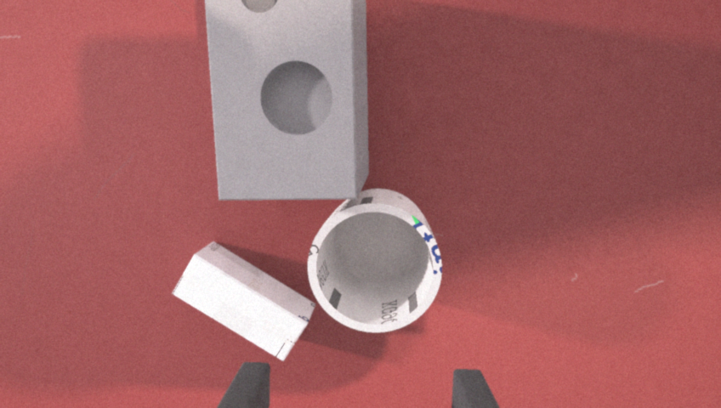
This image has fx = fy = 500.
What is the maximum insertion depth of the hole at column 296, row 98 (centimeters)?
0.5
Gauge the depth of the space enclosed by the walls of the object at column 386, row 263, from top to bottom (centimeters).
4.0
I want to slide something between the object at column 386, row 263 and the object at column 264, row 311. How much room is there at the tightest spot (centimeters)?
1.8
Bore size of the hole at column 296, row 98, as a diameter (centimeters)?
2.0
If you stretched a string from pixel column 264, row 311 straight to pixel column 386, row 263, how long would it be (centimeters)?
5.3
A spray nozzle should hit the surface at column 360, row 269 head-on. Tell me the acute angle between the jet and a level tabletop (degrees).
90
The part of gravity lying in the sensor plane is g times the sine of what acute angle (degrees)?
11
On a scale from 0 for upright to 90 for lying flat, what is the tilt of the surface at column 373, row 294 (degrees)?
2
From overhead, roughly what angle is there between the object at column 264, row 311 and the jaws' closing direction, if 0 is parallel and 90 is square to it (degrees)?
30
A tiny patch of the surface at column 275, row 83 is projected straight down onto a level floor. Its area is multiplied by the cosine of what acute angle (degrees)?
0
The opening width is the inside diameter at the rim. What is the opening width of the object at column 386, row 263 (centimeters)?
3.9
